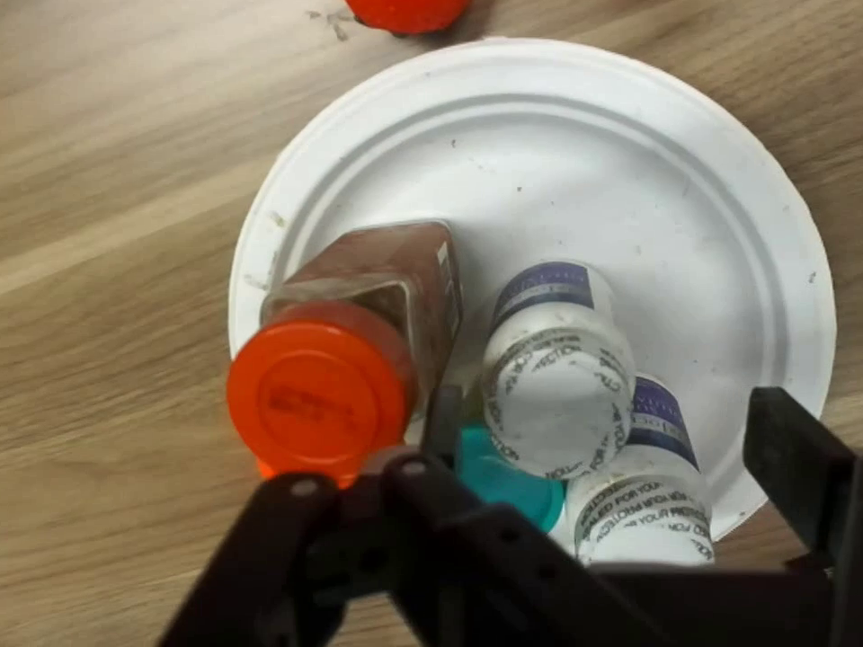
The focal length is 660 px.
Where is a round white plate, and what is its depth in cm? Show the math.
Location: (537, 140)
Edges: (284, 150), (832, 359)
Span in pixels = sqrt((832 - 284)**2 + (359 - 150)**2) = 587 px
Actual span ~ 19.9 cm
Distance = focal length * actual span / span in pixels = 660 * 19.9 / 587 = 22.4 cm
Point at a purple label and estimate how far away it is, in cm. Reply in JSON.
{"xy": [552, 281], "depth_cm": 21.1}
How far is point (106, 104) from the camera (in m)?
0.240
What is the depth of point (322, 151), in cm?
21.9
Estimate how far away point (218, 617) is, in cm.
8.4
